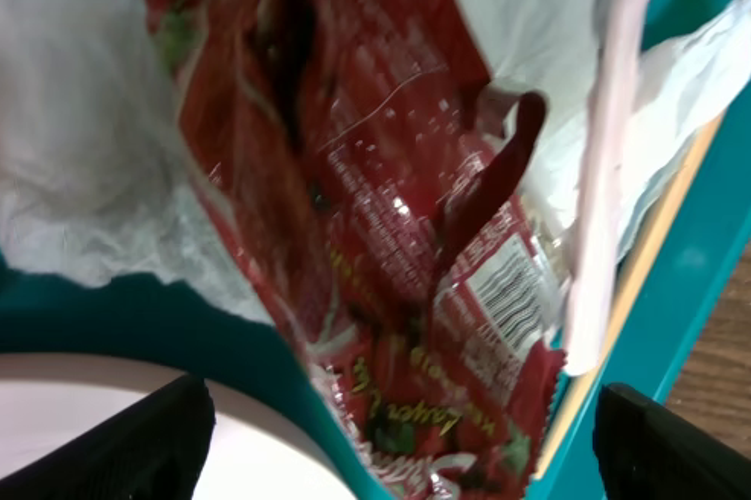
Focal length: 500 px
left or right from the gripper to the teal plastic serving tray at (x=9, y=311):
left
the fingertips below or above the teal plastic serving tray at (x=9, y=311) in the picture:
below
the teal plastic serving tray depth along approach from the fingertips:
3cm
